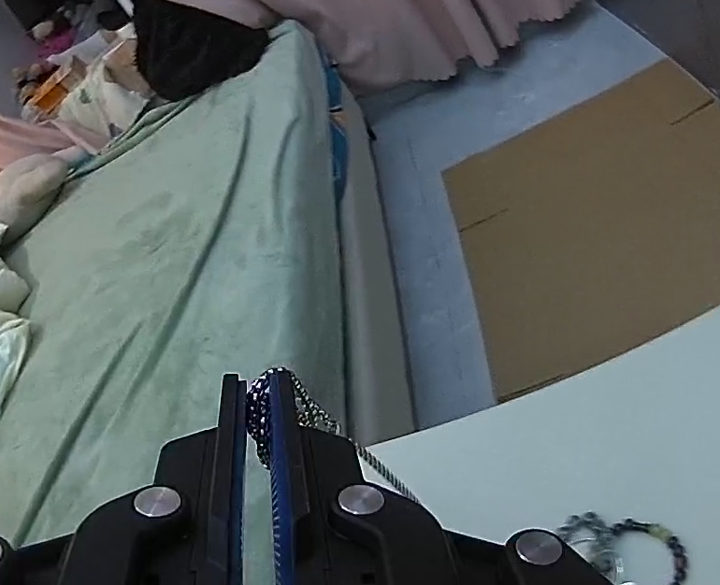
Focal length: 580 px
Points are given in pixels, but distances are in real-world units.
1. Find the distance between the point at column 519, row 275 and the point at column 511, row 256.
About 6 cm.
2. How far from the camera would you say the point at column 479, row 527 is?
37 cm or so.
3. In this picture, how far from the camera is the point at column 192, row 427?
I'd estimate 60 cm.
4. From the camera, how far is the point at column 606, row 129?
122 cm or so.
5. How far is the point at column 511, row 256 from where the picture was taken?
Depth: 115 cm.
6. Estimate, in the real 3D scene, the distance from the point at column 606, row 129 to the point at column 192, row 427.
I get 111 cm.
